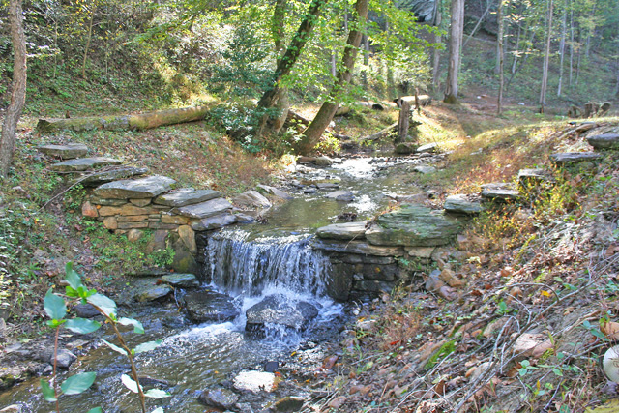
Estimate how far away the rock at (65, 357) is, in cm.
463.5
